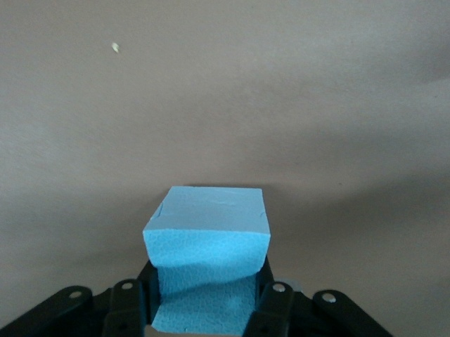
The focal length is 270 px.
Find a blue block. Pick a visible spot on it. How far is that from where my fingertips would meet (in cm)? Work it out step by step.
Where the fingertips would meet: pixel (210, 274), depth ≈ 16.4 cm
Blue block: pixel (207, 235), depth ≈ 12.9 cm
Forward = object depth - fingertip depth = 12.9 - 16.4 = -3.5 cm
Right of the fingertips ≈ 0.1 cm
Down from the fingertips ≈ -3.2 cm
Straight-line distance = √(forward² + right² + down²) = √((-3.5)² + 0.1² + (-3.2)²) = 4.7 cm
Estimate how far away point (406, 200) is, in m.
0.201
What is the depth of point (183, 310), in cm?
14.0
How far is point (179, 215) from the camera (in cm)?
14.0
